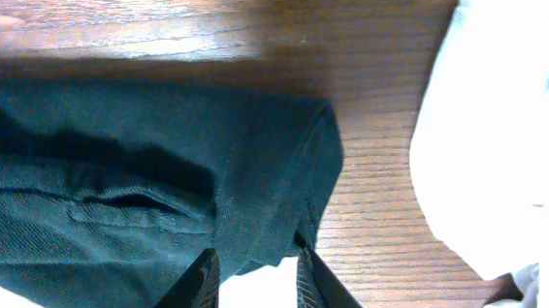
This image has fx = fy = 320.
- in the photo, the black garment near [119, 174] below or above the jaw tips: above
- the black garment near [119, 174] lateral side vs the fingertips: left
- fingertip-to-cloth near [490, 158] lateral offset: 8 cm right
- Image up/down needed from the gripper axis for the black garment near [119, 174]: up
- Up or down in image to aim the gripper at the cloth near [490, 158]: up
